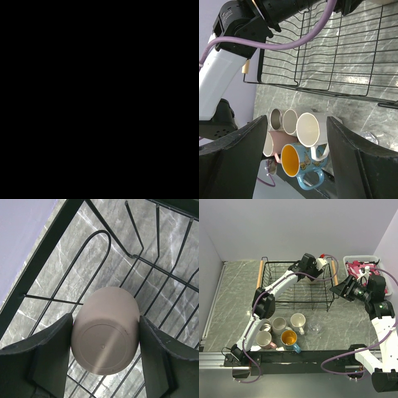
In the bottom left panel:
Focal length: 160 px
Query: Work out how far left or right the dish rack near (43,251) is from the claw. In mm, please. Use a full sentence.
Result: The left/right displacement of the dish rack near (43,251) relative to the tool tip is 52 millimeters to the left.
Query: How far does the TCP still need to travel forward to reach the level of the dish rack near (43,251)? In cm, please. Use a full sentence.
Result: The approach-axis offset between the TCP and the dish rack near (43,251) is 3.1 centimeters.
